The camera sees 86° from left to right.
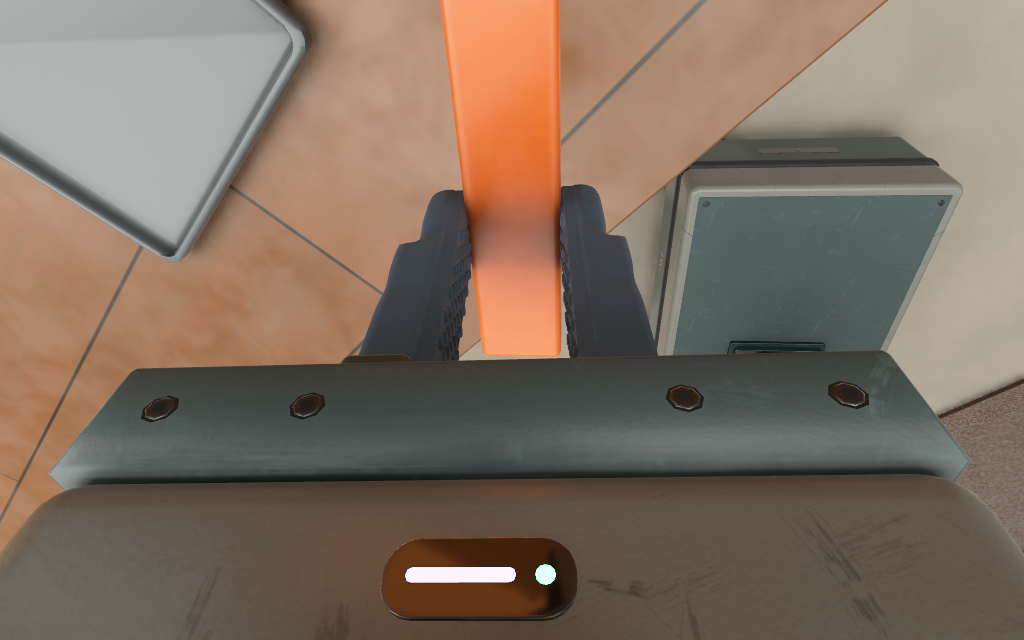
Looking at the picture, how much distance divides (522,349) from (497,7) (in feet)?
0.319

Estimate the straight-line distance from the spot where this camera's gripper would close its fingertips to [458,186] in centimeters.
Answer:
14.0

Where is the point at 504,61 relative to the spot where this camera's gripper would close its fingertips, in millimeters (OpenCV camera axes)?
(-3, -29, -37)

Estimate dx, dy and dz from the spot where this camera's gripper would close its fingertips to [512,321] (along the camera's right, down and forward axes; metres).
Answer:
(-0.001, 0.030, 0.010)

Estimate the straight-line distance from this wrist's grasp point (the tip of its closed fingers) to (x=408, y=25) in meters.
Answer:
0.141

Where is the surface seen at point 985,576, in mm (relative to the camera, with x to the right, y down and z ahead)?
(44, 24, 51)

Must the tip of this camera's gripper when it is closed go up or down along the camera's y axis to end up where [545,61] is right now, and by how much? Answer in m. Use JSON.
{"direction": "up", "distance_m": 0.029}

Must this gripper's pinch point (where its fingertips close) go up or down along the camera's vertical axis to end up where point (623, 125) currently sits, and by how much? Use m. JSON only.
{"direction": "up", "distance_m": 0.064}

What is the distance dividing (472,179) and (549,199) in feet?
0.068

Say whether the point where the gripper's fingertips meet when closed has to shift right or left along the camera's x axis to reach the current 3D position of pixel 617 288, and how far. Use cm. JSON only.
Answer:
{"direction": "right", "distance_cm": 2.1}

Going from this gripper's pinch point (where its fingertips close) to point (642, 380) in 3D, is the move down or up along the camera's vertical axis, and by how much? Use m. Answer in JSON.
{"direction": "down", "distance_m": 0.038}

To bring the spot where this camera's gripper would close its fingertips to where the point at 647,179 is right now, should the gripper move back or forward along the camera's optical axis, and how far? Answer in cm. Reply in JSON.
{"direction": "forward", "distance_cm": 11.8}

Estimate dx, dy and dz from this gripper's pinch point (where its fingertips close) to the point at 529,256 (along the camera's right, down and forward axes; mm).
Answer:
(4, 12, -6)

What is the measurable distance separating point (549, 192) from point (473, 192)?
0.020 m

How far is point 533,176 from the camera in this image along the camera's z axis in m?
0.141

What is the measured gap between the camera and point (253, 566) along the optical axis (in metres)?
0.056

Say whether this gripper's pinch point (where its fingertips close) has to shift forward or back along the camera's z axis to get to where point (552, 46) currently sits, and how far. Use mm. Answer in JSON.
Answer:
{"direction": "back", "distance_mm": 39}

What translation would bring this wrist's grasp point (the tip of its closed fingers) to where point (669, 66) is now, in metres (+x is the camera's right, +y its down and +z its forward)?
(0.070, -0.084, 0.085)

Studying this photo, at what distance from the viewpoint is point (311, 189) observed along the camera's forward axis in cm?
30.1

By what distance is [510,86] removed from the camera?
12.8 centimetres
